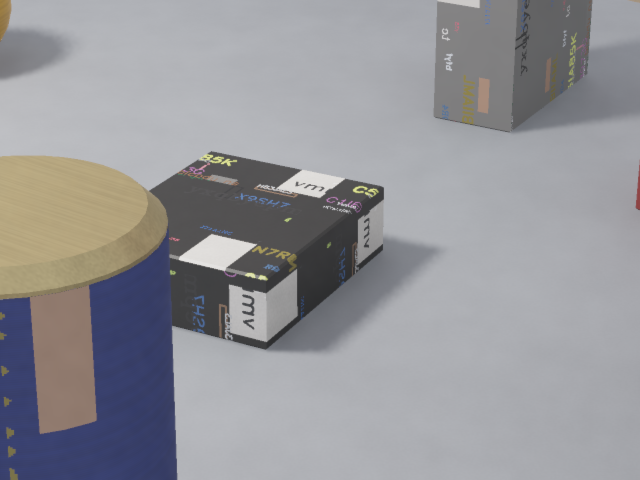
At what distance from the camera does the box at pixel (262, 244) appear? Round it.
approx. 58 cm
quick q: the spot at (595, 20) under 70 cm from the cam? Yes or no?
no
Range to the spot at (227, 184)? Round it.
approx. 62 cm
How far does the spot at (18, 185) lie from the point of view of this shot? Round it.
approx. 38 cm
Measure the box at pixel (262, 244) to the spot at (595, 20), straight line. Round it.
approx. 36 cm
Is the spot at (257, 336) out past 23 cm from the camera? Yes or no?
yes
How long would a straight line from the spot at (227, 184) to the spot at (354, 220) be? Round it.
approx. 5 cm
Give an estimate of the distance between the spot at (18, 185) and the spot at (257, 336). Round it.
approx. 20 cm
